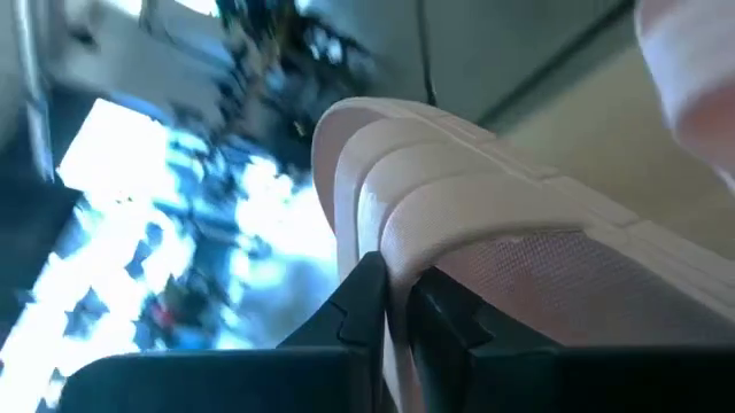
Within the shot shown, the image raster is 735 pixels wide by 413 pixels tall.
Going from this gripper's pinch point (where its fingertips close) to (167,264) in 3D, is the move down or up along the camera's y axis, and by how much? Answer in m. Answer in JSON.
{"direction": "down", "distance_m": 0.522}

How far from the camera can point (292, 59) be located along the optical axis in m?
3.12

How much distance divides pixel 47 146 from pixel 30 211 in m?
0.59

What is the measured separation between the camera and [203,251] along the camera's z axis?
3608 mm

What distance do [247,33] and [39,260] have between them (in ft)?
8.80

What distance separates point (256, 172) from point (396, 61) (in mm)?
1750

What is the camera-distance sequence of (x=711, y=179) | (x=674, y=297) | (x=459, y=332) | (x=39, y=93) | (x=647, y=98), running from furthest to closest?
(x=39, y=93)
(x=647, y=98)
(x=711, y=179)
(x=674, y=297)
(x=459, y=332)

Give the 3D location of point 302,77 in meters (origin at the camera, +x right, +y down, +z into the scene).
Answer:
(-0.565, -1.133, 3.246)

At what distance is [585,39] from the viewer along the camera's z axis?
4.303ft

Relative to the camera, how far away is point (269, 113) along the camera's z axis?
132.35 inches

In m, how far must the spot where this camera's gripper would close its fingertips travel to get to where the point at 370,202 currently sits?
0.03

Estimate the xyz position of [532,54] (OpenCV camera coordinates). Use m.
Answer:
(0.682, -0.635, 1.539)

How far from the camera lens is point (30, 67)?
9.684 feet

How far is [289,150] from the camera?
3463 millimetres

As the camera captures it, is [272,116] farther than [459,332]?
Yes

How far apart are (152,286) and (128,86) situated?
1828mm

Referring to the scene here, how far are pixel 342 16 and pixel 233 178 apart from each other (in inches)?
69.25

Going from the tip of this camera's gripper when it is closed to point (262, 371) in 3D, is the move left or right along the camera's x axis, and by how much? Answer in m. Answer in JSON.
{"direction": "left", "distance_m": 0.020}

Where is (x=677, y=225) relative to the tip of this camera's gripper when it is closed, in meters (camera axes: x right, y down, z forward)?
(0.261, -0.003, 0.216)

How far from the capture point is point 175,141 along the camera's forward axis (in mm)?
3428

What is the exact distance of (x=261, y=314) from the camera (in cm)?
363.2

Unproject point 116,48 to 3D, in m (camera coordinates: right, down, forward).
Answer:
(-2.161, -1.369, 3.187)

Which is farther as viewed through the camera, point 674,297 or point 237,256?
point 237,256

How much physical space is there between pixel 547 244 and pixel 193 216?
3857 millimetres

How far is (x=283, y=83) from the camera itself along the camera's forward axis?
3260mm

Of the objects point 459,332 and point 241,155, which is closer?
point 459,332

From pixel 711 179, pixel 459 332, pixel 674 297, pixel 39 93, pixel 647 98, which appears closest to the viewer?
pixel 459 332
